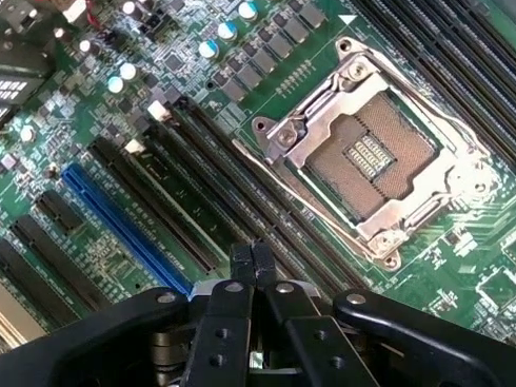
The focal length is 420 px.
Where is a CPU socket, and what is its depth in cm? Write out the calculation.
Location: (375, 159)
Edges: (304, 99), (437, 211)
Size in the image = sqrt((437 - 304)^2 + (211 - 99)^2) = 174 px
True size ≈ 8.3 cm
Depth = focal length * true size / size in the image = 420 * 8.3 / 174 = 20.0 cm
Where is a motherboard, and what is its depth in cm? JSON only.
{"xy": [277, 86], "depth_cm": 20.6}
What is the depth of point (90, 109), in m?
0.22
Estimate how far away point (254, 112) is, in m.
0.21
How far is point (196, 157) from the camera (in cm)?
21.2
